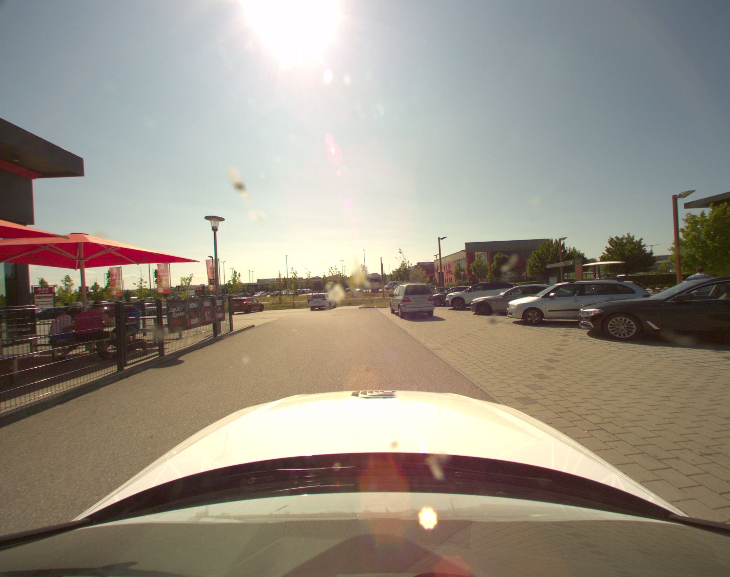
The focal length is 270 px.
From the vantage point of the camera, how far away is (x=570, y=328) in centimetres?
872

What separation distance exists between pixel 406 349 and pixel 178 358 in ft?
17.8

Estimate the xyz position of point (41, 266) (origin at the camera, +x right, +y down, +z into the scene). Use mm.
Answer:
(-9808, -607, 8163)

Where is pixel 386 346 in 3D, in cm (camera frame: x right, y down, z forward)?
(44, 157, 733)

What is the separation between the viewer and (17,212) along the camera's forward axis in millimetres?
9176

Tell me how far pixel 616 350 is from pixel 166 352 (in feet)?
33.1

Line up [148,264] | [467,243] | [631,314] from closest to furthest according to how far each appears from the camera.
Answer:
1. [631,314]
2. [148,264]
3. [467,243]

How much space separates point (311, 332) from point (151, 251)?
5331mm

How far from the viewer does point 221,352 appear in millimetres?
6926

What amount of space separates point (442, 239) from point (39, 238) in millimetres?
24943

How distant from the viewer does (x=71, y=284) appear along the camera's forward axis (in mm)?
39002

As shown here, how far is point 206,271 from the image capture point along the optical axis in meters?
34.4

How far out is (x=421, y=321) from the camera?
483 inches

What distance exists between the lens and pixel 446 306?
1948cm

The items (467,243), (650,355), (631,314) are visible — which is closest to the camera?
(650,355)

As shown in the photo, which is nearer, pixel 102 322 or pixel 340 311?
pixel 102 322

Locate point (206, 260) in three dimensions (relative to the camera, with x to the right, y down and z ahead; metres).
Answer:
(-20.60, -3.25, 34.44)

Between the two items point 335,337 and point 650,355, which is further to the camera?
point 335,337

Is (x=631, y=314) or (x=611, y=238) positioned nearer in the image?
(x=631, y=314)

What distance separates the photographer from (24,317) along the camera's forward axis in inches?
363

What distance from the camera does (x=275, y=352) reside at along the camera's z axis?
22.2 ft

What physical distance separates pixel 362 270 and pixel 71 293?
47.3 metres

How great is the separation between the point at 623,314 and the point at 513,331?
272cm
